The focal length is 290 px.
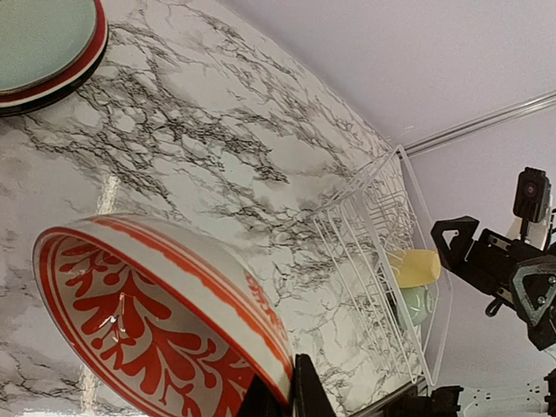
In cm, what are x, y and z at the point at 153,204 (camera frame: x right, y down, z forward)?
(-13.2, -1.0, 27.9)

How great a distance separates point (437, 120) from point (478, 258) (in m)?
0.669

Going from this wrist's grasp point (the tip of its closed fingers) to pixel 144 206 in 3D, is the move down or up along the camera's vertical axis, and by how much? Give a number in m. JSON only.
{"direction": "up", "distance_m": 0.061}

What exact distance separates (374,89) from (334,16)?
25.0 cm

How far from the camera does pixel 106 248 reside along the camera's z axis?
6.2 centimetres

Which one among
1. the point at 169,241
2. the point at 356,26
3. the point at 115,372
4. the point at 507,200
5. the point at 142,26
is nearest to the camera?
the point at 169,241

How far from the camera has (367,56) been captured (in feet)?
1.964

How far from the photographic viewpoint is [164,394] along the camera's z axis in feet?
0.341

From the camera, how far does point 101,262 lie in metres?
0.100

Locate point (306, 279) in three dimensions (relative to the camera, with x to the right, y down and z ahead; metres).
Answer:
(0.033, 0.095, 0.422)

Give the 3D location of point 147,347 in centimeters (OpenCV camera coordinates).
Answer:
(-5.9, 5.8, 10.9)

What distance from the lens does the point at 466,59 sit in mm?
562

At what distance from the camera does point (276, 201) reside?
16.45 inches

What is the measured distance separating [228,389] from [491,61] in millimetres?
845

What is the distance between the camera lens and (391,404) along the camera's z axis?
1.695 feet

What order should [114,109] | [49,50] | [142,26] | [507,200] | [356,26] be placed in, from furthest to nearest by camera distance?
[507,200] → [356,26] → [142,26] → [114,109] → [49,50]

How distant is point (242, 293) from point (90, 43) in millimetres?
296

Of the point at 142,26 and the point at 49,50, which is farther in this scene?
the point at 142,26

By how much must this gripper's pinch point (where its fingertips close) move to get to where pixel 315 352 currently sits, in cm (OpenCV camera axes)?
(4.6, 14.9, 30.2)

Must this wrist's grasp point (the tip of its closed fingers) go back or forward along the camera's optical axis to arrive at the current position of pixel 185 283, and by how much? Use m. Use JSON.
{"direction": "back", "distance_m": 0.033}

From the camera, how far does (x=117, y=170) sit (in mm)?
256

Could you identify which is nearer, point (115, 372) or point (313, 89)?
point (115, 372)

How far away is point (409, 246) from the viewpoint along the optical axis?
789mm

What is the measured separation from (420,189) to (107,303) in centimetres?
95.7

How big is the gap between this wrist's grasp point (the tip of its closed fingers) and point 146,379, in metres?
0.065

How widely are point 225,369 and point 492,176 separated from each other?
3.001ft

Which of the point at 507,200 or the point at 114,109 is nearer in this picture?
the point at 114,109
